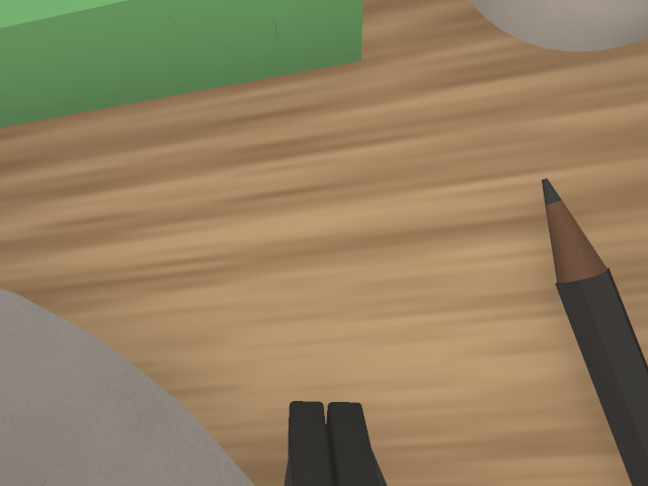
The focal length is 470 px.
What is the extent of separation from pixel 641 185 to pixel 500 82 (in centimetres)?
3.4

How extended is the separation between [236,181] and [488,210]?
5.4cm

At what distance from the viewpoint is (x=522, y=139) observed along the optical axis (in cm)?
10.0

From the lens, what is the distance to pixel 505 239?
0.325 ft

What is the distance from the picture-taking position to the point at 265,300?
4.01 inches

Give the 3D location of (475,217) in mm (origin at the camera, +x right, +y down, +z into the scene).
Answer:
(31, -5, 100)

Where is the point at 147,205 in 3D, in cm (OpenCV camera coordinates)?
(-4.1, -0.9, 10.5)

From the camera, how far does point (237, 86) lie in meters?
0.10

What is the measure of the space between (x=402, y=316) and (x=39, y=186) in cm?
8.9

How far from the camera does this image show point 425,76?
0.334 feet

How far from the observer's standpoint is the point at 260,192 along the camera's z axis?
10.3 centimetres

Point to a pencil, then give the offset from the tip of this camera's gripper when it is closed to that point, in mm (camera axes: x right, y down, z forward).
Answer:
(613, 354), offset (51, -16, -5)

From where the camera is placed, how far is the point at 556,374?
97mm

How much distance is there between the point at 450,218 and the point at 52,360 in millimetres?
86

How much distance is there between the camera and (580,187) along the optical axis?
0.324 ft
